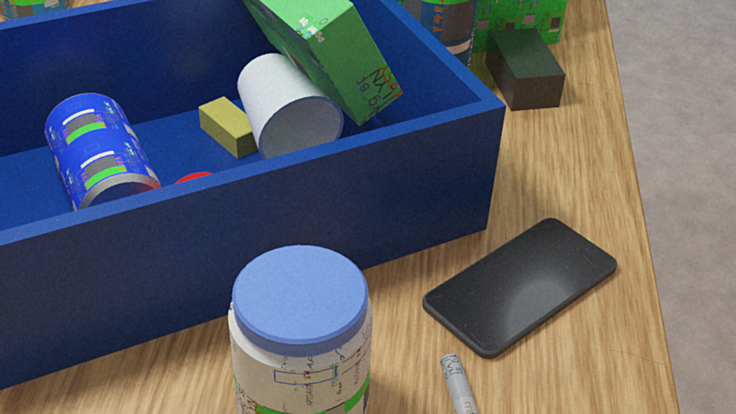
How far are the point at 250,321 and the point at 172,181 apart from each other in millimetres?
281

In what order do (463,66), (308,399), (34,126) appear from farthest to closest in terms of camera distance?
(34,126), (463,66), (308,399)

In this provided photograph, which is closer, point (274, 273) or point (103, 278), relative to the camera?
point (274, 273)

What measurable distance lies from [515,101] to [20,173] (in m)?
0.442

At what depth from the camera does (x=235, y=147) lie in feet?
2.547

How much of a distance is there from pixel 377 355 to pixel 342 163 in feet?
0.443

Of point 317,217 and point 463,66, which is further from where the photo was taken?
point 463,66

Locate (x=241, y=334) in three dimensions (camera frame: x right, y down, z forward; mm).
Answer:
(-73, 73, 522)

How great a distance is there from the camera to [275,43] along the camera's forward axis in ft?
2.559

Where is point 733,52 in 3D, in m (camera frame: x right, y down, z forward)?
(1.058, -0.449, 2.641)

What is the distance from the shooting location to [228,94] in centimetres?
84.3

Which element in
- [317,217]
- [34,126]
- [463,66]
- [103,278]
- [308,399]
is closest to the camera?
[308,399]

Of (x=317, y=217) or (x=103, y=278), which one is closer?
(x=103, y=278)

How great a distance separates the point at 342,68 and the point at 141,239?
0.181m

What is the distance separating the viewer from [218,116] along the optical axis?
79.0cm

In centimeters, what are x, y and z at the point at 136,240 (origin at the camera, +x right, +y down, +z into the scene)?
(-14.5, 2.1, 57.2)

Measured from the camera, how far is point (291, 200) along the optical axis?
2.007ft

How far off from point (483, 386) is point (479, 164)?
0.544 ft

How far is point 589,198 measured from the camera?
76.5 cm

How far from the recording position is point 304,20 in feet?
2.058

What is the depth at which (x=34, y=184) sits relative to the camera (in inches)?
29.50

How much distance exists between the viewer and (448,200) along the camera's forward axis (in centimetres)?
68.7

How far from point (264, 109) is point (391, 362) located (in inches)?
9.04
